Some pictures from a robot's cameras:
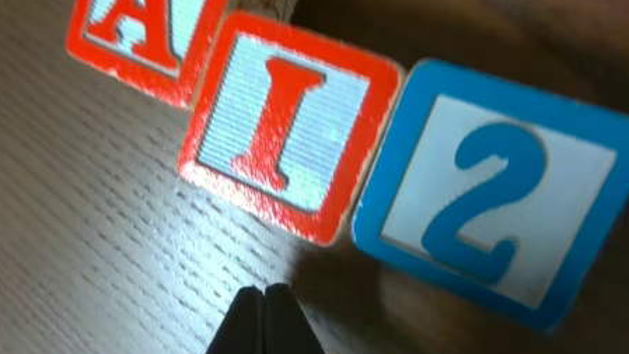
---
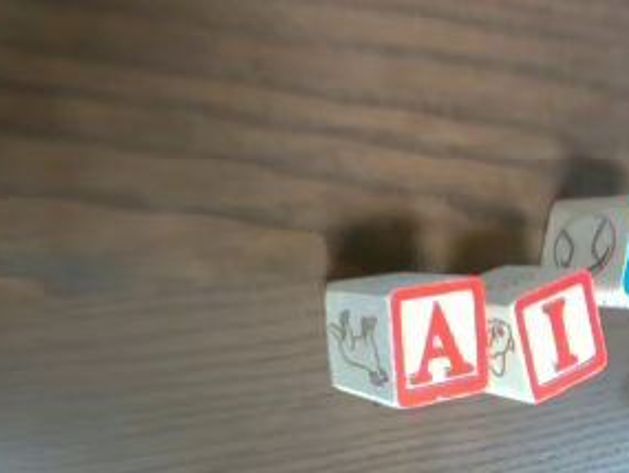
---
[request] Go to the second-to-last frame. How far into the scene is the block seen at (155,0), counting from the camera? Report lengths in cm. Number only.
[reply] 7.3
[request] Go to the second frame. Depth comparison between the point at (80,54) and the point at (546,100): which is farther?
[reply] point at (546,100)
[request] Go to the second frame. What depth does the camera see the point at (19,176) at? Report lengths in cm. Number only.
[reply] 16.1
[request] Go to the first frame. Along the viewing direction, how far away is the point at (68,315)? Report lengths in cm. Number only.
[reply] 12.6
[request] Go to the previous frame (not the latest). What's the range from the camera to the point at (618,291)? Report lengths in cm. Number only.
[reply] 9.0
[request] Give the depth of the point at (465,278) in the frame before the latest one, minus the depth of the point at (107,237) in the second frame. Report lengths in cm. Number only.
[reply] -10.6
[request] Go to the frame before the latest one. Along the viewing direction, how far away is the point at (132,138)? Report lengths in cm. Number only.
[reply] 11.2
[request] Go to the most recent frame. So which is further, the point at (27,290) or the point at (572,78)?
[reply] point at (572,78)
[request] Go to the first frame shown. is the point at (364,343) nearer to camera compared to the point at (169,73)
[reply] no
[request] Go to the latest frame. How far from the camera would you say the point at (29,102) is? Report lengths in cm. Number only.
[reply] 16.3
